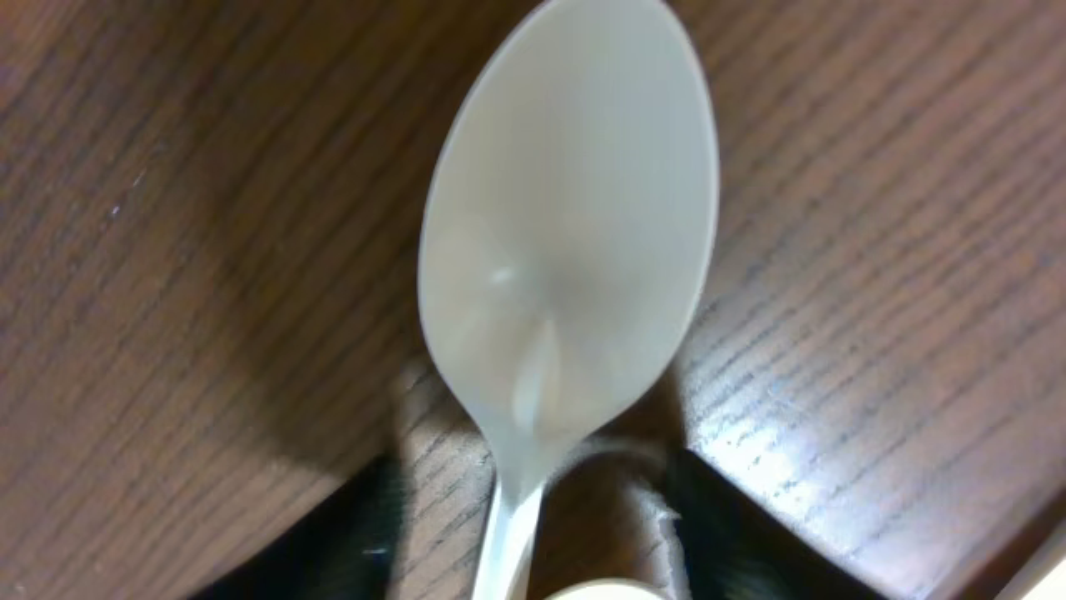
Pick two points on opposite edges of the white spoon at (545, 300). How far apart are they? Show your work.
Physical span ≈ 4.1 cm
Endpoints: (420, 300), (697, 300)
Span in pixels = 697 − 420 = 277 px
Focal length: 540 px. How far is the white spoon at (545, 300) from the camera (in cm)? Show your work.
Depth = focal length × physical span ÷ span in pixels = 540 × 4.1 ÷ 277 = 8.0 cm
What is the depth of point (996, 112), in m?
0.074
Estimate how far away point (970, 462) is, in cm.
9.4
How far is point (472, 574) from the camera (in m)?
0.104
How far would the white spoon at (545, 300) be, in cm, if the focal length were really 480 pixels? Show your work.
Depth = focal length × physical span ÷ span in pixels = 480 × 4.1 ÷ 277 = 7.1 cm
